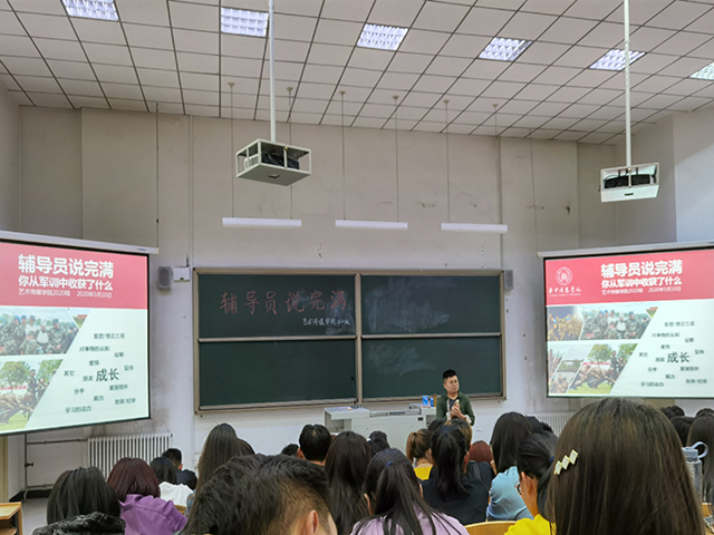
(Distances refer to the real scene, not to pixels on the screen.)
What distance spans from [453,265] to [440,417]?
2015 millimetres

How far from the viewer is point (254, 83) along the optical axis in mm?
5234

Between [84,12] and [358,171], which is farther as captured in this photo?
[358,171]

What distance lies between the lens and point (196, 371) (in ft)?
18.9

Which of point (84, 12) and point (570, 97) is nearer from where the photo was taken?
point (84, 12)

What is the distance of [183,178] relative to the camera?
236 inches

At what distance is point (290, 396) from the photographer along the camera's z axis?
6.03m

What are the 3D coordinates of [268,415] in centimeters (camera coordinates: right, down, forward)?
(-97, 162, 600)

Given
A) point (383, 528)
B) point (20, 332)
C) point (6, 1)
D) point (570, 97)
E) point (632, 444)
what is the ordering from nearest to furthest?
point (632, 444), point (383, 528), point (6, 1), point (20, 332), point (570, 97)

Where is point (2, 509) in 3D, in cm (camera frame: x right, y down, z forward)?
(-212, 145, 328)

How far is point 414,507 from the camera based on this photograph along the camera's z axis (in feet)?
5.78

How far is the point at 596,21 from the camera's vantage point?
4.29 metres

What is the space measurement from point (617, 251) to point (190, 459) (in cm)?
518

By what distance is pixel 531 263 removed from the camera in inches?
273

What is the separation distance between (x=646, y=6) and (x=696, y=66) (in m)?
1.45

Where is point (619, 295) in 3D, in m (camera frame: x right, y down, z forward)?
(2.95, 0.32, 6.16)

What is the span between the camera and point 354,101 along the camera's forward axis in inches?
228

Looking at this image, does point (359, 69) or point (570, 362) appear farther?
point (570, 362)

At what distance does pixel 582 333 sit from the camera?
629cm

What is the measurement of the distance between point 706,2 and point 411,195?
11.2ft

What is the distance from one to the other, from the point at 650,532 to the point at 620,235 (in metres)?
7.21

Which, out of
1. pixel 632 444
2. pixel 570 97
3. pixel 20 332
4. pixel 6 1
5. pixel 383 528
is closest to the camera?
pixel 632 444

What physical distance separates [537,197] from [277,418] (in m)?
4.17
